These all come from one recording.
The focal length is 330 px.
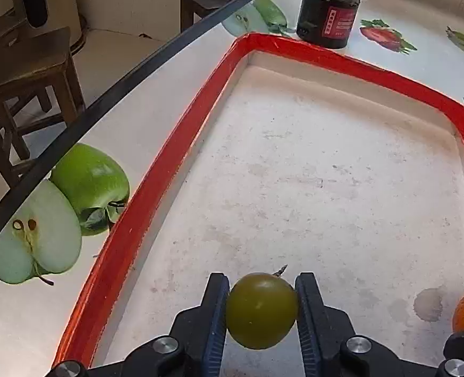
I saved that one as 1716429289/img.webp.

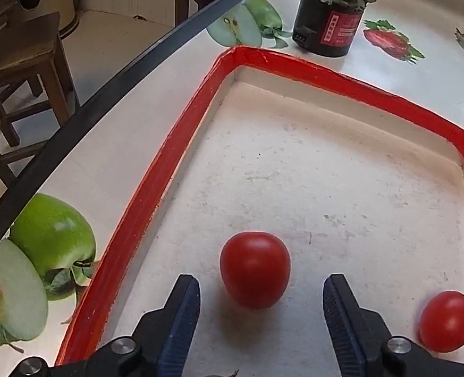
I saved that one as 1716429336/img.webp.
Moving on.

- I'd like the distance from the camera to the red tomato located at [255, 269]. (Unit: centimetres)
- Around 13.1 centimetres.
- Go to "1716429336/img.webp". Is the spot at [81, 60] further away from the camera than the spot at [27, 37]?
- Yes.
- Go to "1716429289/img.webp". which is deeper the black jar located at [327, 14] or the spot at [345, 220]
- The black jar located at [327, 14].
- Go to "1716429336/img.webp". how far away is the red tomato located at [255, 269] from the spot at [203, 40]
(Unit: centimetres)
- Around 17.6 centimetres.
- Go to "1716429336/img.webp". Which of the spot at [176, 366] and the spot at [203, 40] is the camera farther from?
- The spot at [203, 40].
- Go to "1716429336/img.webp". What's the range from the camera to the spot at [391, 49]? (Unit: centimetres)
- Around 29.9 centimetres.
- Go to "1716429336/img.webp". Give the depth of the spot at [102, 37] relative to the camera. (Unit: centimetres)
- Around 153.9 centimetres.
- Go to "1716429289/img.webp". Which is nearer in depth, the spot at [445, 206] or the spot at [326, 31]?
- The spot at [445, 206].
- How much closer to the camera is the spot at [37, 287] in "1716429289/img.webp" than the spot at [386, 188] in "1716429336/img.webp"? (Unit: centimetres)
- 5.6 centimetres.
